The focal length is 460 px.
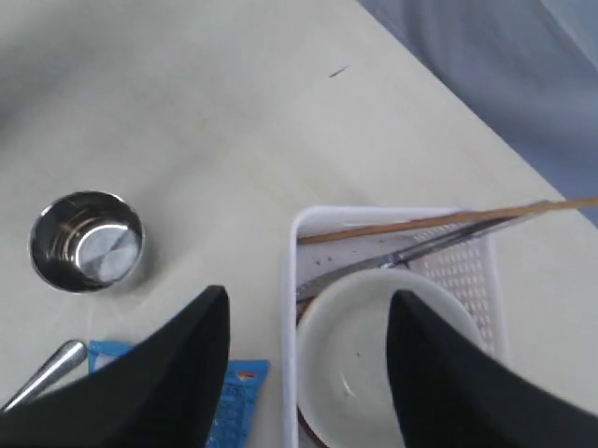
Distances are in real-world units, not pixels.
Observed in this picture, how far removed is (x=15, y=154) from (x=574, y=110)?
0.73 m

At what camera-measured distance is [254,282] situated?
1.249 feet

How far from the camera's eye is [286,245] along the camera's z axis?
1.288ft

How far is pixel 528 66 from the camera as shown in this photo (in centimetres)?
69.8

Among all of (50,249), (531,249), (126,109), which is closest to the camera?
(50,249)

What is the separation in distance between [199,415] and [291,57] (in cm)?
38.2

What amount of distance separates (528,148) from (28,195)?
75.3 centimetres

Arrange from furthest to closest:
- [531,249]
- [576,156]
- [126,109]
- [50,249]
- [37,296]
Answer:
1. [576,156]
2. [531,249]
3. [126,109]
4. [37,296]
5. [50,249]

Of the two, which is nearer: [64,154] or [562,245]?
[64,154]

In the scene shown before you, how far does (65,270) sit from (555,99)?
0.71 m

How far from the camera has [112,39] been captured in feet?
1.29

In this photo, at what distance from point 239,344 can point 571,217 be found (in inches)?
13.74

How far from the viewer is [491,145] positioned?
460mm

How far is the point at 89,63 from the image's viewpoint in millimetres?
386

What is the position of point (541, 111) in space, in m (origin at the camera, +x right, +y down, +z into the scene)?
(0.386, -0.150, 0.737)

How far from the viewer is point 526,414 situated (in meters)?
0.07

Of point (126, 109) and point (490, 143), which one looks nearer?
point (126, 109)

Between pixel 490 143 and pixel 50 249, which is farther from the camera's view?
pixel 490 143

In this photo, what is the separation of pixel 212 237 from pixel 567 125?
2.025ft

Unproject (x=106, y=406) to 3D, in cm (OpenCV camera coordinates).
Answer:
(-2.6, 2.7, 6.3)

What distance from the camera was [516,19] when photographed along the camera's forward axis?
657 millimetres

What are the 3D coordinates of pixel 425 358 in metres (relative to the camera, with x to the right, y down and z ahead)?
(0.025, 0.030, 0.090)

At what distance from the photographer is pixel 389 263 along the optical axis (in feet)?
1.31
